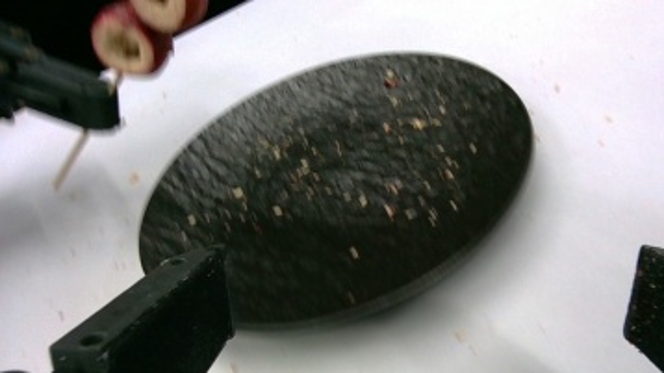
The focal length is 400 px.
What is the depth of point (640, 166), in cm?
18.8
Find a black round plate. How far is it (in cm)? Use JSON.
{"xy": [349, 180], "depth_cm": 21.7}
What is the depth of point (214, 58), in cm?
42.2
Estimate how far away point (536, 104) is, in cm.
23.8
